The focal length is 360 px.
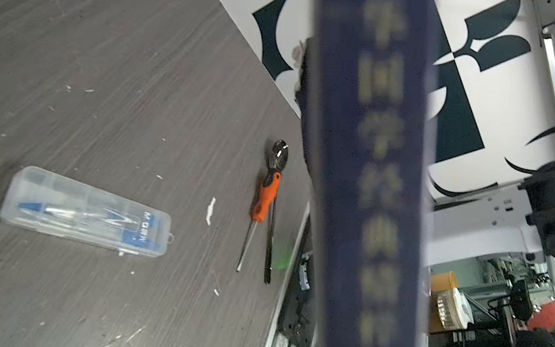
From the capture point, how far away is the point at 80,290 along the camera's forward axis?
0.338m

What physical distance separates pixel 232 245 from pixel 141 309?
134 mm

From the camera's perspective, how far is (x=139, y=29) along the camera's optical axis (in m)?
0.464

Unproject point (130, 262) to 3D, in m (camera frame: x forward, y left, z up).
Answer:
(0.375, 0.133, -0.080)

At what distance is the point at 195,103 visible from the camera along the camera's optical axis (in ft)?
1.640

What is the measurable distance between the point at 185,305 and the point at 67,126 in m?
0.196

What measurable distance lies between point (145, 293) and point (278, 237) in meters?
0.216

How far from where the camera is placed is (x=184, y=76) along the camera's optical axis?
499mm

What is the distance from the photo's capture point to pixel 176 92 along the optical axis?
0.479m

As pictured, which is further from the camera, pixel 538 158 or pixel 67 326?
pixel 538 158

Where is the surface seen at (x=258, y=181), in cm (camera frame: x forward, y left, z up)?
(55.3, 2.2, -1.1)

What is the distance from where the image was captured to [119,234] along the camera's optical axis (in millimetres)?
369

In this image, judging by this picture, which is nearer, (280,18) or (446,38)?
(446,38)

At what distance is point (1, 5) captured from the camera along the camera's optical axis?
0.355 meters

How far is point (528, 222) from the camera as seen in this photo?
339mm

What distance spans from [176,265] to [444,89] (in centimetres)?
53.2

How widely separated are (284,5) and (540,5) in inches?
16.26

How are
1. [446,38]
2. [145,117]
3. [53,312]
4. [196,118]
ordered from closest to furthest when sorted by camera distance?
[53,312], [145,117], [196,118], [446,38]

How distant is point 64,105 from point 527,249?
485 mm

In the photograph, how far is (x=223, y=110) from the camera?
1.763 ft

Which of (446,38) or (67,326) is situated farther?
(446,38)

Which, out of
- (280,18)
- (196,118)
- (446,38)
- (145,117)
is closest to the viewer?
(145,117)

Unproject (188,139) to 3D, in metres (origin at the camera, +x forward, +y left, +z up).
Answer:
(0.473, 0.103, 0.039)
